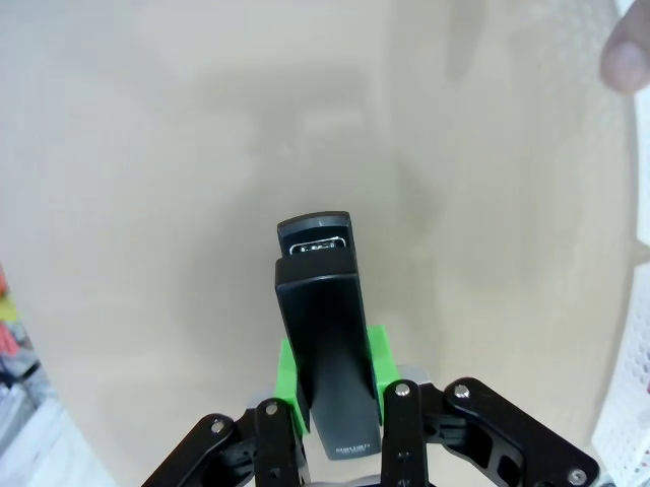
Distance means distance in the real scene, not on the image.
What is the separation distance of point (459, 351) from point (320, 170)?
135 millimetres

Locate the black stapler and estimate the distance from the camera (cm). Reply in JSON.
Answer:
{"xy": [322, 305], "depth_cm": 11.7}

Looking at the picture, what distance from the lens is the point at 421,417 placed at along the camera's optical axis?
0.09m

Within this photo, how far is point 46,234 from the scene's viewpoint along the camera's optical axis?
0.14 metres

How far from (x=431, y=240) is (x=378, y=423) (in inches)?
3.63

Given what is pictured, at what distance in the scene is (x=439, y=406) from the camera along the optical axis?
0.10 meters

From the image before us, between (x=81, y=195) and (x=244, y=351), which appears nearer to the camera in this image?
(x=81, y=195)

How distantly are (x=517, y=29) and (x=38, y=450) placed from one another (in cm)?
144.3

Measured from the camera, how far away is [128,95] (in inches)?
5.07

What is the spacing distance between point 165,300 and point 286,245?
0.06 metres

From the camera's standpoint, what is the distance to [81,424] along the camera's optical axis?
16.7 centimetres

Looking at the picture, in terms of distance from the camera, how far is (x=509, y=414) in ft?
0.28

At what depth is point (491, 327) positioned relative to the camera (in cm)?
20.4

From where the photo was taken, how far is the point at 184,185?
14.5 cm

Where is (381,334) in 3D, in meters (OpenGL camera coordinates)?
(0.025, -0.032, -0.140)

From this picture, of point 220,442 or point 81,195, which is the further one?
point 81,195

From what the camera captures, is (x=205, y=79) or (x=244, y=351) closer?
(x=205, y=79)

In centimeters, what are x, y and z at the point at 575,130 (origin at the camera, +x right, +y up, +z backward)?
(15.8, 7.5, -17.9)
